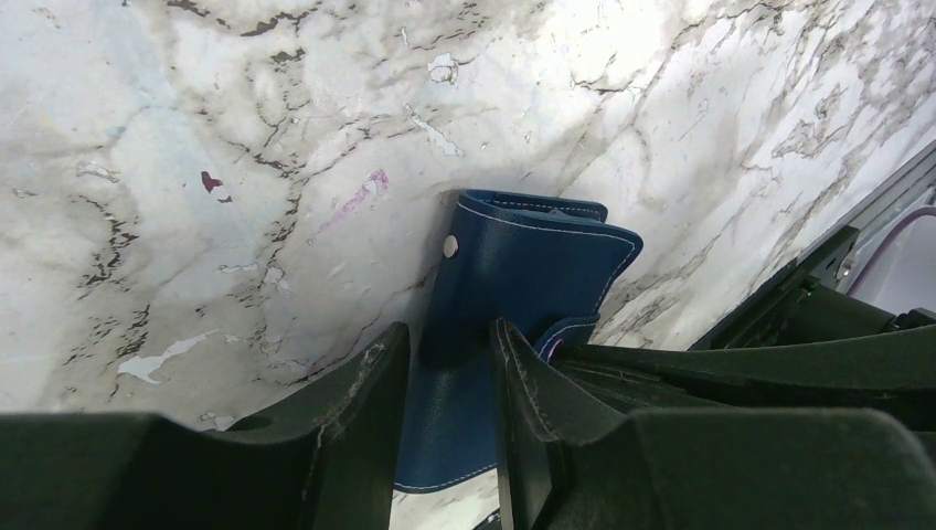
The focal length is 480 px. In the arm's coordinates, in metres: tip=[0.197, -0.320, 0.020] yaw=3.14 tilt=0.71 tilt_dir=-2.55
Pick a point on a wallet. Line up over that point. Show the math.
Wallet: at (534, 254)
Going straight down, the gripper lands at: (449, 331)
Offset right in the picture ≈ 0.026 m
Offset up in the picture ≈ 0.022 m
Picture right, in the arm's axes = (cos(yaw), sin(yaw)) = (cos(3.14), sin(3.14)) = (-1.000, 0.002)
Picture up, in the arm's axes = (-sin(yaw), cos(yaw)) = (-0.002, -1.000)
Move = offset right * picture right + offset up * picture up = 0.026 * (-1.000, 0.002) + 0.022 * (-0.002, -1.000) = (-0.026, -0.022) m
Goal = tip + move = (0.197, -0.320) + (-0.026, -0.022) = (0.171, -0.342) m
Length of the move = sqrt((-0.026)^2 + (-0.022)^2) = 0.034 m
Lined up before the move (within 0.02 m)? 0.034 >= 0.02, so no
